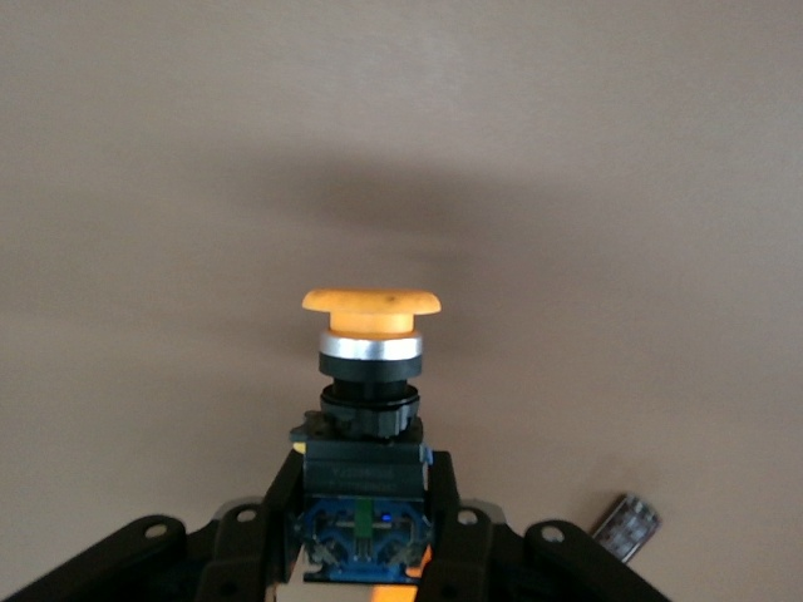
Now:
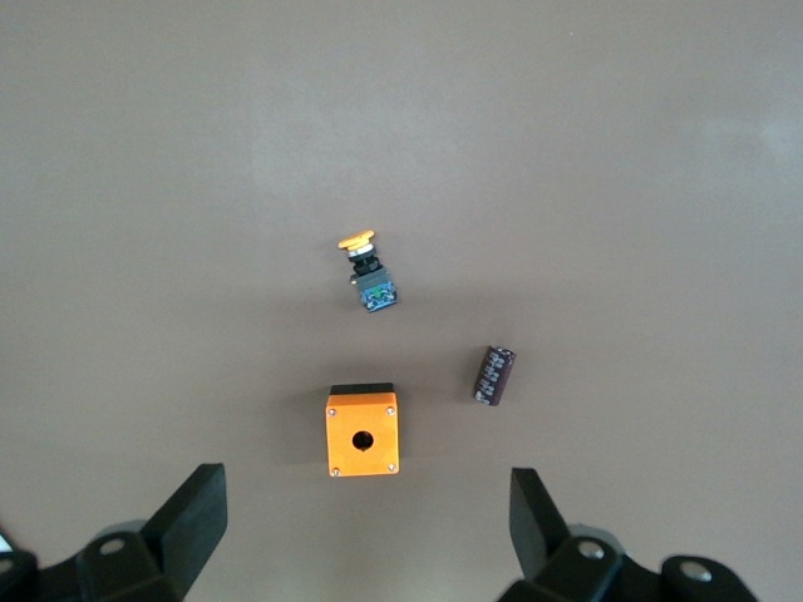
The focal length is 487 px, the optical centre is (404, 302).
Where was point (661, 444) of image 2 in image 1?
out of view
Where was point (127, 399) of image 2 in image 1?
[82, 474]
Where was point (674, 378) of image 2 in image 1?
out of view
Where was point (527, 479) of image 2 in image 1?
on the gripper
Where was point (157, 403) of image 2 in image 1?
[126, 486]
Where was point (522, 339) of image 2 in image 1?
[669, 494]
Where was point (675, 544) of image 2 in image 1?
out of view
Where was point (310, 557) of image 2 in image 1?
out of view
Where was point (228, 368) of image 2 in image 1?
[238, 460]
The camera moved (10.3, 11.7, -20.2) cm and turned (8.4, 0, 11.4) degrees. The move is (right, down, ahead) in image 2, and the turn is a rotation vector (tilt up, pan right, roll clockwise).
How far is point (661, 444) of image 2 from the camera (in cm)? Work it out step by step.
In image 1: out of view, so can't triangulate
Depth by eye ≈ 58.9 cm
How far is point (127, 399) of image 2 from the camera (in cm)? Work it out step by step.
In image 1: (82, 474)
Lens distortion: small
With the camera's turn undone = (82, 474) rotated by (-8.4, 0, -11.4) degrees = (108, 626)
Shift in y = 626 - 399 = 227 px
Pixels from centre = 626 - 302 = 324 px
Depth = (focal length * move down - pixels from centre * move ahead) / shift = (487 * 11.7 - 324 * (-20.2)) / 227 = (5697.9 - (-6544.8)) / 227 = 12242.7 / 227 = 53.9 cm
